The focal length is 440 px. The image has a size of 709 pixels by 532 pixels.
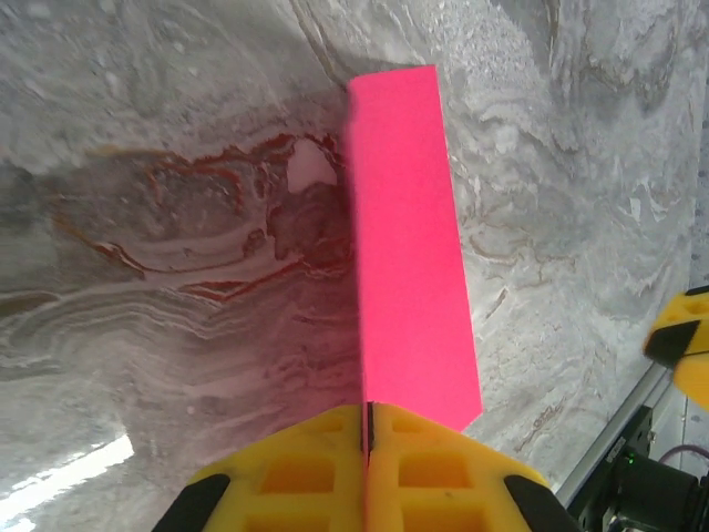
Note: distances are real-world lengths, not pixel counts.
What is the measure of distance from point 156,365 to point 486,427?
0.205 meters

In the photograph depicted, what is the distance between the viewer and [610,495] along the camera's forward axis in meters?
0.422

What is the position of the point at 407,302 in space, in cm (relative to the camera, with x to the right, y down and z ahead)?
(2.1, 1.6, 19.7)

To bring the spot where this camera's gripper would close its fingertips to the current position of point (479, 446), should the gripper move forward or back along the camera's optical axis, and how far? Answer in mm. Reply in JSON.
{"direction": "back", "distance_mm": 22}

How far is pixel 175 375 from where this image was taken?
132 mm

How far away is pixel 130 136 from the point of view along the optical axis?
0.115 m

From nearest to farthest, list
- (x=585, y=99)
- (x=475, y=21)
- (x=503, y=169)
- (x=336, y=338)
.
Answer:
(x=336, y=338)
(x=475, y=21)
(x=503, y=169)
(x=585, y=99)

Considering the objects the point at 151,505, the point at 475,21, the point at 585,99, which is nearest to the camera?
the point at 151,505

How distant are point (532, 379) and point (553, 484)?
118mm

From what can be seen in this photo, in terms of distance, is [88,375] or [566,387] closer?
[88,375]

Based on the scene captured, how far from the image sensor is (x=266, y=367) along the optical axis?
15.3 centimetres

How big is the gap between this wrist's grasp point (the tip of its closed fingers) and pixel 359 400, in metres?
0.096

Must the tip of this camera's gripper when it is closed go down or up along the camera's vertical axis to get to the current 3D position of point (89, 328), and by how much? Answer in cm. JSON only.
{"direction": "up", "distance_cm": 1.9}

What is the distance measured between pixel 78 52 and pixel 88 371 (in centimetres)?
8.2

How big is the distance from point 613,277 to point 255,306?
1.137 feet

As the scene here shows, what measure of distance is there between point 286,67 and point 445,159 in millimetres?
89

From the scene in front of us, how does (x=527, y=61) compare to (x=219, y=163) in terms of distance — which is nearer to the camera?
(x=219, y=163)

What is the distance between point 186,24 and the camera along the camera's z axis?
12.1 centimetres

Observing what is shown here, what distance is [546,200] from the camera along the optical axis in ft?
0.911

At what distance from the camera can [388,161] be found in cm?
17.8

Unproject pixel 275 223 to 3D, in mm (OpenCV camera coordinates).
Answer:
(-29, -15, 148)

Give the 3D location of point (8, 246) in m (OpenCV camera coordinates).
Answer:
(-0.083, -0.005, 0.101)

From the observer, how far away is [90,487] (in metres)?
0.119

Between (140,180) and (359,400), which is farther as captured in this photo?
(359,400)

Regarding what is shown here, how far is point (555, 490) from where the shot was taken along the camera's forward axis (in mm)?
354

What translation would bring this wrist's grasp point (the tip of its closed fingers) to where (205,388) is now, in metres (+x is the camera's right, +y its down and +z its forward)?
(-0.051, 0.004, 0.046)

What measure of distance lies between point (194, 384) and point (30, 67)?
94 millimetres
